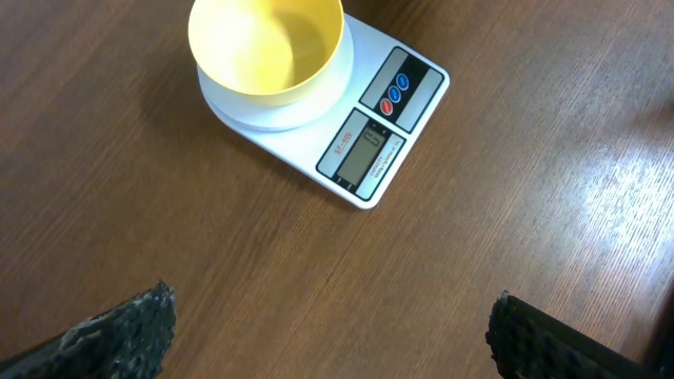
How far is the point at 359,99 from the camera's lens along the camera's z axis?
1.013 feet

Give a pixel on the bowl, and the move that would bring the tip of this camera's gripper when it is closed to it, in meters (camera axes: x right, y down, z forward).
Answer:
(266,44), offset (-0.061, -0.163, 0.206)

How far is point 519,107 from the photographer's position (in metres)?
0.32

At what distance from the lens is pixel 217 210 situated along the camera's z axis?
0.32 metres

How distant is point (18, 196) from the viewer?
328 mm

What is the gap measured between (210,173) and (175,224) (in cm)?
5.7

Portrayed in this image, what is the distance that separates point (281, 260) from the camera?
11.98 inches

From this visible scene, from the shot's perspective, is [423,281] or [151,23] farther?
[151,23]

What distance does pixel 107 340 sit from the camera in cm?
6.9

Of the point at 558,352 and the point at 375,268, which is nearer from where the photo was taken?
the point at 558,352

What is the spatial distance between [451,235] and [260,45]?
238 mm

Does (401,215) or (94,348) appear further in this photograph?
(401,215)

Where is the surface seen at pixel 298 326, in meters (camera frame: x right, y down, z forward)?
(-0.033, 0.117, 0.292)

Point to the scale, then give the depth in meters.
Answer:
[380,137], 0.305 meters

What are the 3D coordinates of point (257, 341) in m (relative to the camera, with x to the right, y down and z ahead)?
(-0.068, 0.129, 0.291)

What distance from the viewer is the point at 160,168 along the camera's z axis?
1.074 ft

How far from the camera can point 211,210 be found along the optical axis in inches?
12.47

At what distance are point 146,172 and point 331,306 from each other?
21.6cm

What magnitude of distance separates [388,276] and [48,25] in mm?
443
